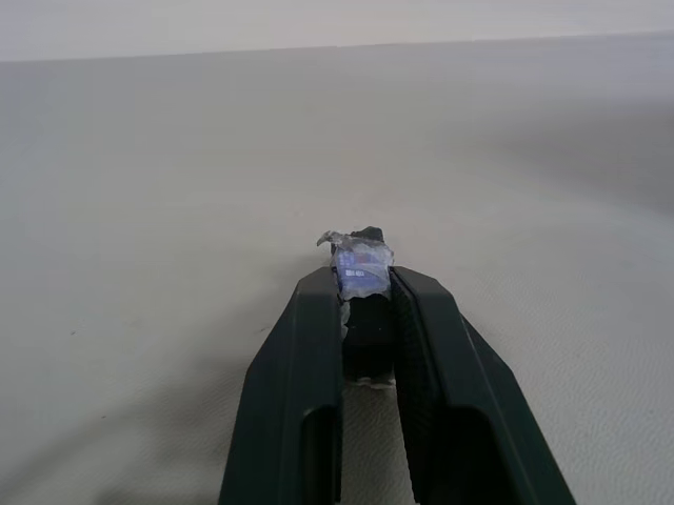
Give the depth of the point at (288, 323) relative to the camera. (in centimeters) Approx. 7 cm
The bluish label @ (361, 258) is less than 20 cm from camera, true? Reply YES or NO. YES
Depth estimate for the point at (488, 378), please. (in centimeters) Approx. 6 cm
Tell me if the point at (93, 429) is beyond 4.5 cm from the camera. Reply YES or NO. YES
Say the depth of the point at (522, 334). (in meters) Approx. 0.11 m
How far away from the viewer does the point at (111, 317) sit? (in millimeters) Approx. 112 mm
